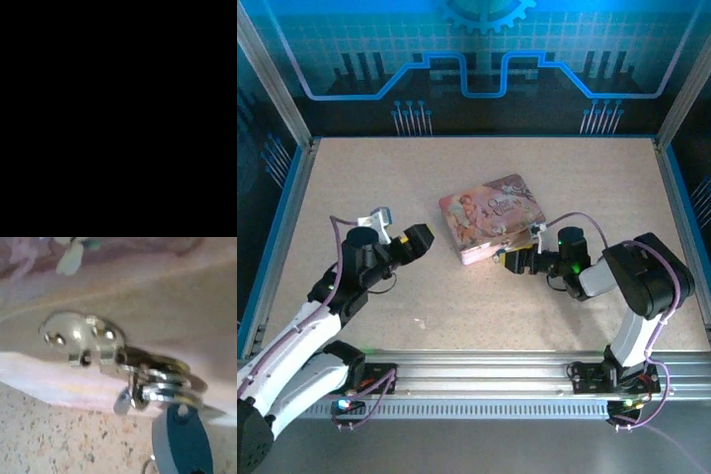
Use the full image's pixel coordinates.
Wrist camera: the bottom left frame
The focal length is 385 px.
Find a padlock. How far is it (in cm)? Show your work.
Location: (182, 450)
Opposite edges: (152, 454), (209, 442)
Span in the image = √((209 - 152)² + (454 - 442)²) = 58 px
True span ≈ 1.7 cm
Distance from the camera = focal length · true span / span in the image = 385 · 1.7 / 58 = 11.3 cm
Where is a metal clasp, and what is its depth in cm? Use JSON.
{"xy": [85, 342], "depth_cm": 8.3}
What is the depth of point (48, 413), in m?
0.205
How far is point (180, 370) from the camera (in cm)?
8.7
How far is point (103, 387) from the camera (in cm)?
12.2
